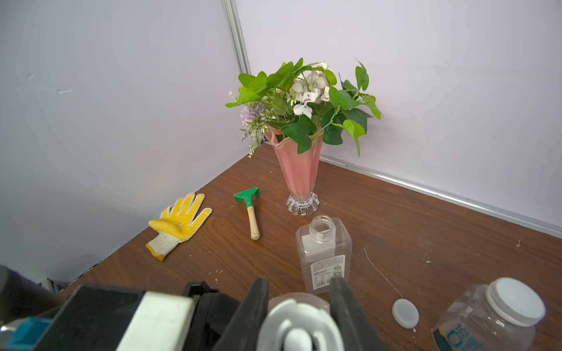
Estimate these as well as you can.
Q: The loose flat white cap, left of the hand or right of it? Tell me briefly.
A: right
Q: Say whether the square labelled bottle is less than 54 centimeters from the pincer tips.
A: yep
Q: Going 30 centimeters along the direction the fingers point: short of the loose flat white cap still?
A: nope
Q: Along the gripper's own up/down axis, how far is the loose flat white cap from the gripper's pointing line? Answer in a sentence.
A: Shift 26.2 centimeters down to line up.
